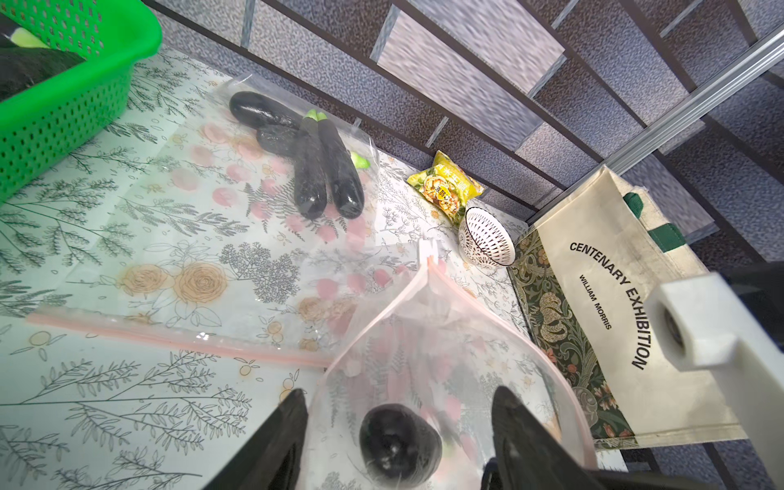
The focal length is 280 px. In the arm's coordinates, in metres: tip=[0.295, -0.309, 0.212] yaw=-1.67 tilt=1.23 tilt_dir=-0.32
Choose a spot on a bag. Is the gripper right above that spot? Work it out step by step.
Bag: pixel (602, 247)
Where the gripper would land: (269, 450)
Gap right in the picture: about 0.373 m
Gap up in the picture: about 0.235 m
Picture right, in the arm's axes = (cos(yaw), sin(yaw)) = (cos(-1.67), sin(-1.67)) = (-0.099, -0.995)
Picture up, in the arm's axes = (-sin(yaw), cos(yaw)) = (0.995, -0.099)
Move = gap right * picture right + gap up * picture up = 0.373 * (-0.099, -0.995) + 0.235 * (0.995, -0.099) = (0.197, -0.394) m
New position = tip + move = (0.295, -0.309) + (0.197, -0.394) = (0.492, -0.703) m
Length of the move = sqrt(0.197^2 + (-0.394)^2) = 0.441 m
Lined up (within 0.02 m)? 0.441 >= 0.02, so no
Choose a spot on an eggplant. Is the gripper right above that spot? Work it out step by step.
Eggplant: pixel (341, 174)
Where the gripper would land: (269, 450)
Gap right in the picture: about 0.004 m
Gap up in the picture: about 0.286 m
Picture right, in the arm's axes = (cos(yaw), sin(yaw)) = (cos(-1.67), sin(-1.67)) = (-0.099, -0.995)
Picture up, in the arm's axes = (-sin(yaw), cos(yaw)) = (0.995, -0.099)
Move = gap right * picture right + gap up * picture up = 0.004 * (-0.099, -0.995) + 0.286 * (0.995, -0.099) = (0.284, -0.032) m
New position = tip + move = (0.295, -0.309) + (0.284, -0.032) = (0.579, -0.341) m
Length of the move = sqrt(0.284^2 + (-0.032)^2) = 0.286 m
Lined up (within 0.02 m)? 0.286 >= 0.02, so no
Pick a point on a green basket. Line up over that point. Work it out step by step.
Green basket: pixel (69, 23)
Where the gripper would land: (269, 450)
Gap right in the picture: about -0.287 m
Gap up in the picture: about 0.305 m
Picture right, in the arm's axes = (cos(yaw), sin(yaw)) = (cos(-1.67), sin(-1.67)) = (-0.099, -0.995)
Picture up, in the arm's axes = (-sin(yaw), cos(yaw)) = (0.995, -0.099)
Move = gap right * picture right + gap up * picture up = -0.287 * (-0.099, -0.995) + 0.305 * (0.995, -0.099) = (0.332, 0.255) m
New position = tip + move = (0.295, -0.309) + (0.332, 0.255) = (0.627, -0.054) m
Length of the move = sqrt(0.332^2 + 0.255^2) = 0.419 m
Lined up already (within 0.02 m)? 0.419 >= 0.02, so no
